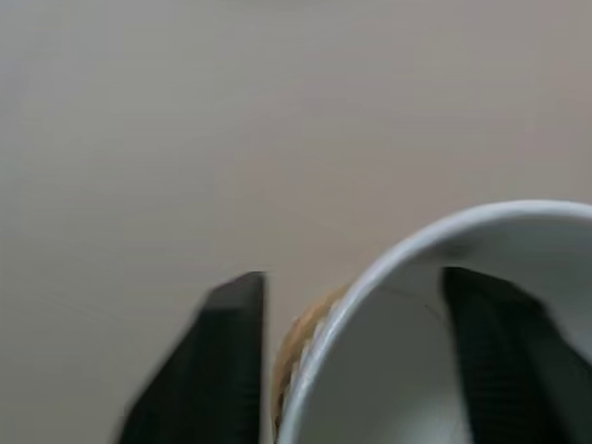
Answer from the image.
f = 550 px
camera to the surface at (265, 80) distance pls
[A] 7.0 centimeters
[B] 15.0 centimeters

[B]

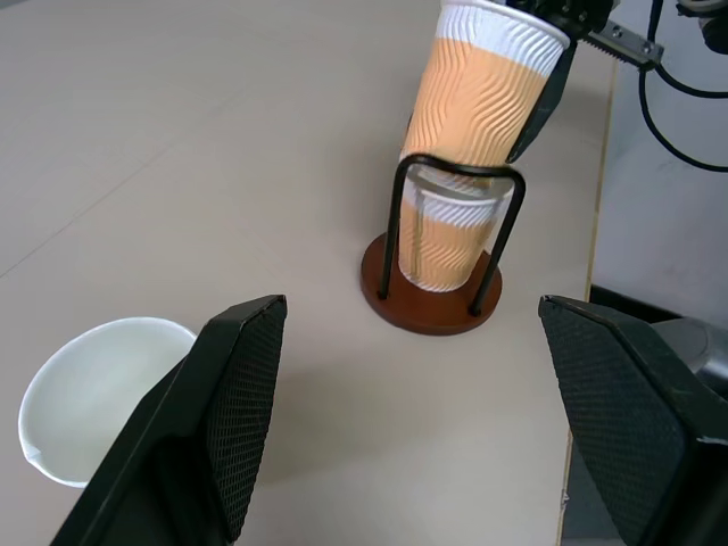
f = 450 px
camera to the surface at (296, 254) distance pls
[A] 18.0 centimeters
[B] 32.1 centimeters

[B]

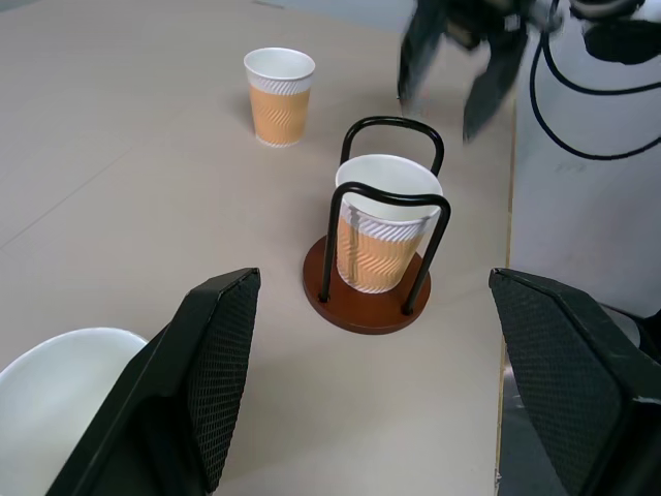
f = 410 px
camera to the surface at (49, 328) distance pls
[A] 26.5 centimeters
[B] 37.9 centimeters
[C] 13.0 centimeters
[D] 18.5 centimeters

[A]

